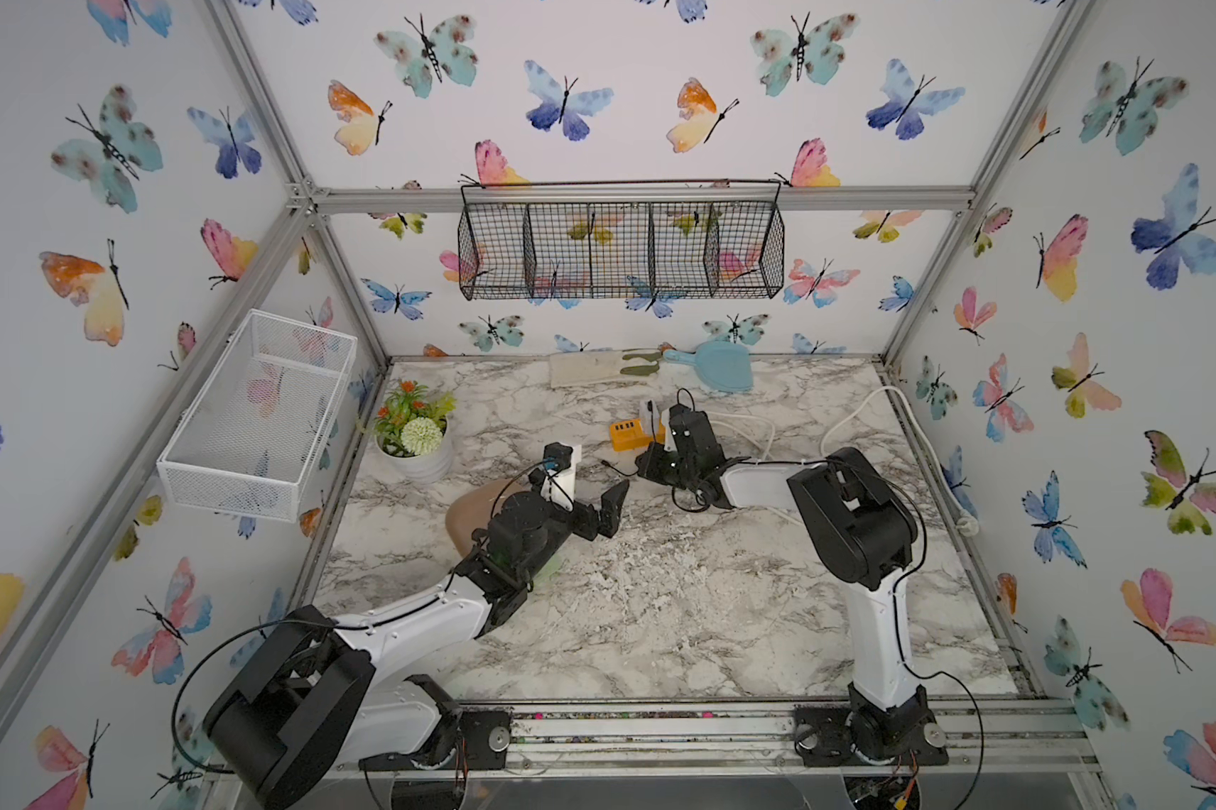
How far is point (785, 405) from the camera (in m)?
1.154
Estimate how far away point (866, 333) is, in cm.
121.6
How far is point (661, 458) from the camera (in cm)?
93.3
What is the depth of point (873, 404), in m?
1.145
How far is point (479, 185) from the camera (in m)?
0.953
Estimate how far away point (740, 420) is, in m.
1.139
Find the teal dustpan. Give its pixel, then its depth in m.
(724, 365), 1.220 m
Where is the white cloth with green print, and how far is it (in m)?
(573, 369), 1.204 m
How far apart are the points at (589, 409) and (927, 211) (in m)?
0.747
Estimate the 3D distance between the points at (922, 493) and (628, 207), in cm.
76.2
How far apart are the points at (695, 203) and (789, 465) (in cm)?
51.9
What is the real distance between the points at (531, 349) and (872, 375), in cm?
78.1
